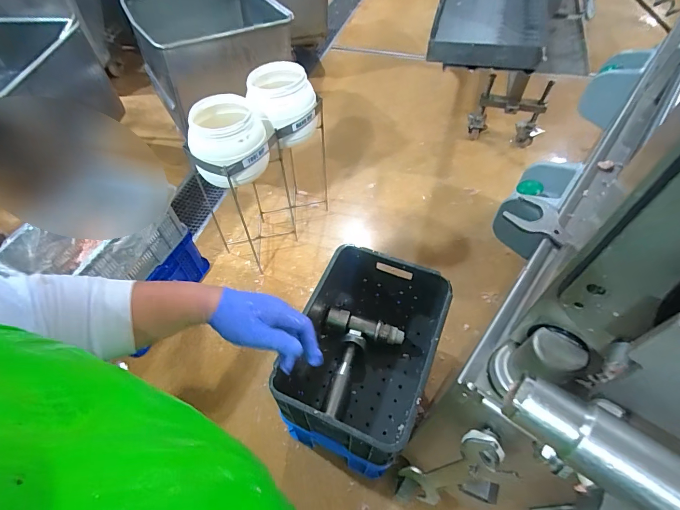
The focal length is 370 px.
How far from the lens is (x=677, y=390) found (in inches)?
11.54

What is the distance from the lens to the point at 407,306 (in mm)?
1258

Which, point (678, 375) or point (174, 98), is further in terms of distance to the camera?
point (174, 98)

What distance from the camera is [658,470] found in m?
0.28

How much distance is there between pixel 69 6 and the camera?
78.93 inches

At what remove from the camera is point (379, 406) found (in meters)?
1.09

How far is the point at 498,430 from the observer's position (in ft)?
1.77

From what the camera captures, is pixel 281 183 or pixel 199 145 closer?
pixel 199 145

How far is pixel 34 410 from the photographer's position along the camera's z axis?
19.0 cm

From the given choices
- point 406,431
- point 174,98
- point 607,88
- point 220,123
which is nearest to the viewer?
point 406,431

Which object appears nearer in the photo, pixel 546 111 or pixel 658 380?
pixel 658 380

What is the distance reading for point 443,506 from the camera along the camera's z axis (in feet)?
3.83

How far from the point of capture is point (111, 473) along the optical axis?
0.20 metres

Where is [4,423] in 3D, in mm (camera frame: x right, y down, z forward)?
(-171, 86, 173)

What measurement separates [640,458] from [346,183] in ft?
5.86

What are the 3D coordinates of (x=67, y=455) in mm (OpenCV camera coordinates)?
(-152, 112, 190)

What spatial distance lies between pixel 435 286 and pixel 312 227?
2.826ft

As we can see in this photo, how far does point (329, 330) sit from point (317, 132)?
1.07 m

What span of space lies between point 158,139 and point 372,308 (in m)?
1.78

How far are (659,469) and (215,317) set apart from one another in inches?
16.29

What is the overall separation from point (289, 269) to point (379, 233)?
470 mm

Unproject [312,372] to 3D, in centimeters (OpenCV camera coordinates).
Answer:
(-9.1, 37.6, 115.7)

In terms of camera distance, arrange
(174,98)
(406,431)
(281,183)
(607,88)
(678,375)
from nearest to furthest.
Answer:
(678,375)
(406,431)
(607,88)
(174,98)
(281,183)
